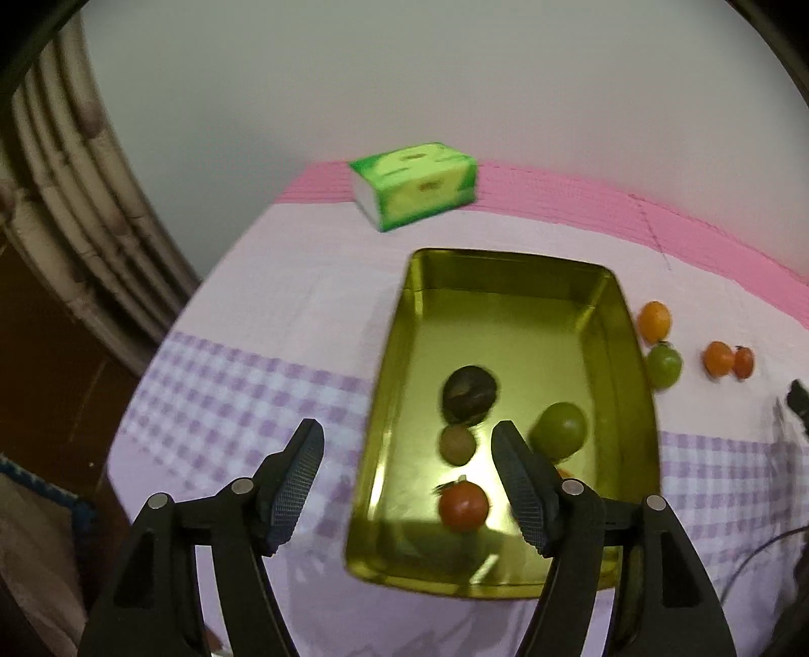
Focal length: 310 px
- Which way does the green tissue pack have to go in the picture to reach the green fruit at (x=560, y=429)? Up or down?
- Down
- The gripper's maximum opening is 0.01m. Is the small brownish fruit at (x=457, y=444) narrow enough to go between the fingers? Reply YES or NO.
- NO
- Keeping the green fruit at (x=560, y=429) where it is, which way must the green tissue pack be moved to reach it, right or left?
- Right
